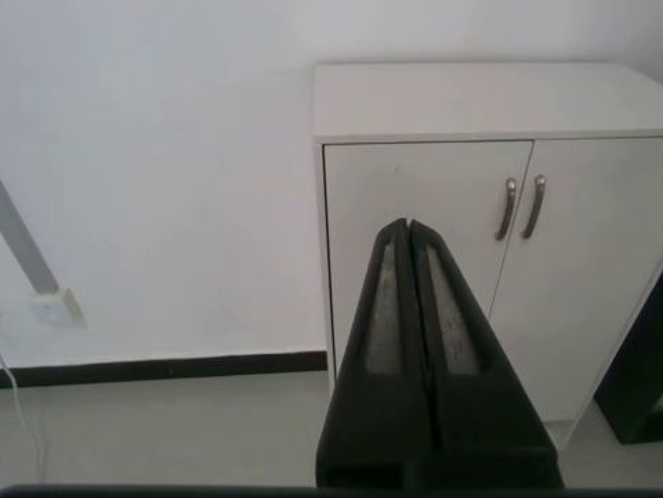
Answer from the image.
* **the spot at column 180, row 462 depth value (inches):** 43.4
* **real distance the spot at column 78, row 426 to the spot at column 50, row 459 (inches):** 3.4
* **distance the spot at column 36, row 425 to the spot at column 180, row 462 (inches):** 15.2
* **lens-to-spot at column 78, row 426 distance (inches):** 46.4
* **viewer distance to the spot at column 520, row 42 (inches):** 30.2
